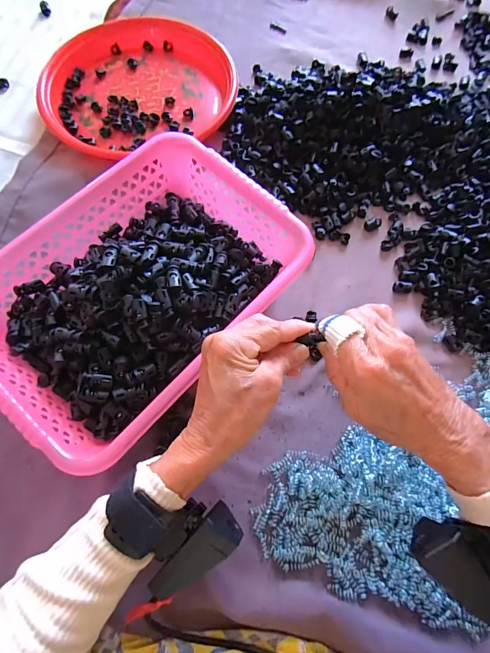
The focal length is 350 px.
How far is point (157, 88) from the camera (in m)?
0.475
